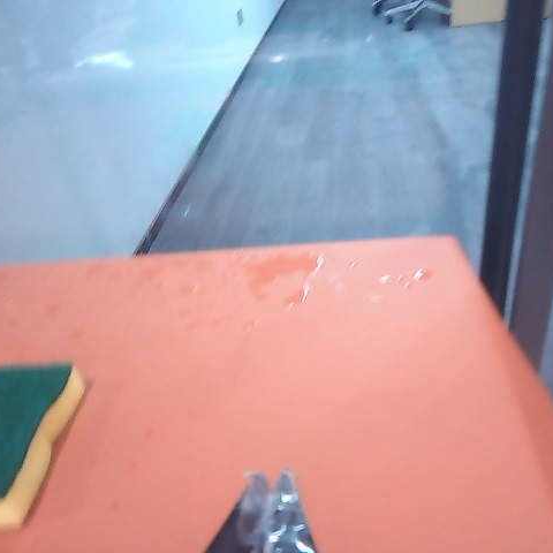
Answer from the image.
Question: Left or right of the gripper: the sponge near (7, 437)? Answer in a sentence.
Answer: To reach the sponge near (7, 437), the hand has to go left.

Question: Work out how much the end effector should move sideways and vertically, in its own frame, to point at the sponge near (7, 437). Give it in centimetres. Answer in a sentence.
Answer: Aligning the claw with the sponge near (7, 437) in the tool frame takes 18.4 cm left and 16.6 cm down.

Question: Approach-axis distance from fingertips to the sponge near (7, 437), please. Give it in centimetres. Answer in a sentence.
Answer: Projected onto the approach axis, the distance from the fingertips to the sponge near (7, 437) comes to 15.2 cm.

